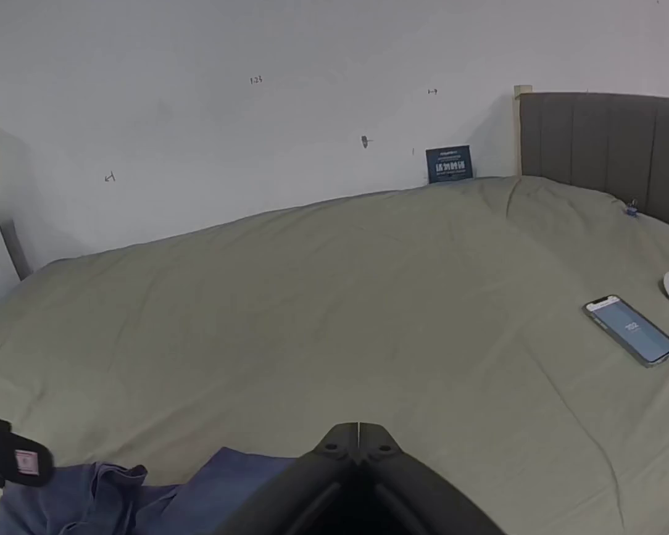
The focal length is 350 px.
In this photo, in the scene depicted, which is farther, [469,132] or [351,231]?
[469,132]

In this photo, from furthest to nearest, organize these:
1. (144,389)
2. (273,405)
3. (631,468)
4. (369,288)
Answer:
(369,288) → (144,389) → (273,405) → (631,468)

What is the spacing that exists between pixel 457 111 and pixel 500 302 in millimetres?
950

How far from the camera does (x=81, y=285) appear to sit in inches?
33.85

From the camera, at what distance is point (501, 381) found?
0.344 metres

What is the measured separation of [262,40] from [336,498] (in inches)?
50.48

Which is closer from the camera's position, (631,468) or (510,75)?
(631,468)

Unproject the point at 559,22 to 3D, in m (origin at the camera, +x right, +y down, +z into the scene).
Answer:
(0.894, -1.020, 1.003)

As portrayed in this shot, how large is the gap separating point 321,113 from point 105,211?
3.003 feet

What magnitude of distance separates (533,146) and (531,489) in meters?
1.129

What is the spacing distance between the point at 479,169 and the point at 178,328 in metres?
1.176

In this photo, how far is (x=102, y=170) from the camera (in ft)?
3.739

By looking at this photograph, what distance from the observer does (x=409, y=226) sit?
80.0 cm

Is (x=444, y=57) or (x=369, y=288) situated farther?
(x=444, y=57)

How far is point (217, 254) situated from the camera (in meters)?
0.865

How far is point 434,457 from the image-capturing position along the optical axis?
11.06 inches

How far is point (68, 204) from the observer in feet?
3.842

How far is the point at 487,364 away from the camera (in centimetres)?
37.1

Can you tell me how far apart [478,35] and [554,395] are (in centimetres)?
127.2

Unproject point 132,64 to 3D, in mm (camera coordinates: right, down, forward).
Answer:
(-741, -727, 1000)

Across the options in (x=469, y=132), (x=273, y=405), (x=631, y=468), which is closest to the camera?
(x=631, y=468)

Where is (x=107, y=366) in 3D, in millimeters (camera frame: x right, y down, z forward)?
(-373, 157, 485)

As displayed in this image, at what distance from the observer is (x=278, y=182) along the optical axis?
121.9 cm
